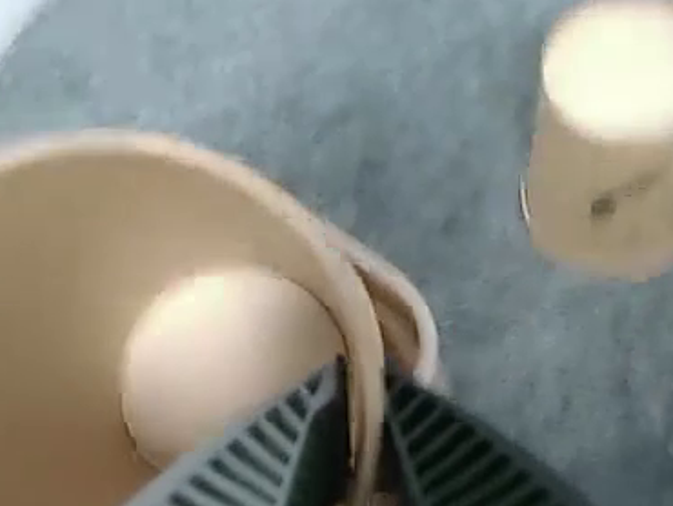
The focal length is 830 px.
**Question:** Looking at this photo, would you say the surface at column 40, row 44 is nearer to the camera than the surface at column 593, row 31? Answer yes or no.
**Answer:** no

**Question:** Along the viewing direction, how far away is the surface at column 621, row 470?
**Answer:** 29.8 cm

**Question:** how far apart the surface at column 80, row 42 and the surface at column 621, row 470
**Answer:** 33.2 cm

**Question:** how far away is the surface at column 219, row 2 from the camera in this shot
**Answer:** 42.6 cm

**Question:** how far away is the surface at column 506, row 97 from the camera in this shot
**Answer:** 37.6 cm

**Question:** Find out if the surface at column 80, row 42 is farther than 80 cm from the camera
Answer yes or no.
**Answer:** no

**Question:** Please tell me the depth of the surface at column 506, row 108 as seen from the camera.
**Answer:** 37.4 cm

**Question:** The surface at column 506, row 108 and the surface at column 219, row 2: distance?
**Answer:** 15.9 cm

